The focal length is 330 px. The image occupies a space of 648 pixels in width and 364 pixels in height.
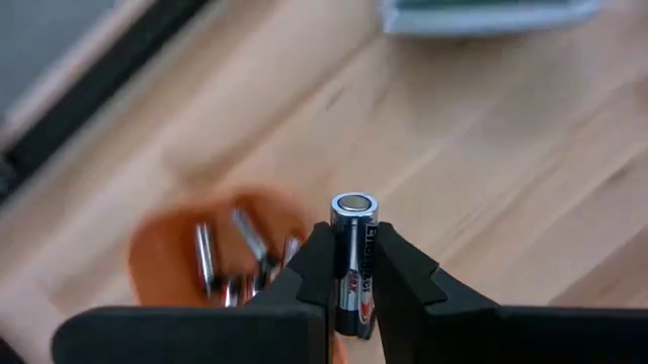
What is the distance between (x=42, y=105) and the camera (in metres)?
0.235

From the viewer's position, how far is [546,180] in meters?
0.231

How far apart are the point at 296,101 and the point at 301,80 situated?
0.015m

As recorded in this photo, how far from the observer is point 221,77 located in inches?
9.30

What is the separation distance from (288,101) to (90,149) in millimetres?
155

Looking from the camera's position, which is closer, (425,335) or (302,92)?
(425,335)

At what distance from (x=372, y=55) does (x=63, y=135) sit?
0.775 ft

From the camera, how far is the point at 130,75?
0.240m

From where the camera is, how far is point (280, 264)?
0.239m

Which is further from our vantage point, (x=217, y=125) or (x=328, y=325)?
(x=217, y=125)

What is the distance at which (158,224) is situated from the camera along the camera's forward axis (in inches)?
7.85

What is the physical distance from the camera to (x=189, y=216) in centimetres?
22.5

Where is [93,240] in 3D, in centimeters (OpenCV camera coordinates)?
(-18.1, 4.3, 25.3)

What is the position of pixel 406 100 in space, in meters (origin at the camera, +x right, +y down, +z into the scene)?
(0.057, -0.060, 0.231)

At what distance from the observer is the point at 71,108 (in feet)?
0.776

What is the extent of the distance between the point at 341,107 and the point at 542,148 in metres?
0.144

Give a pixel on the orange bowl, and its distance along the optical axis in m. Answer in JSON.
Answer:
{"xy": [219, 265], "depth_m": 0.242}
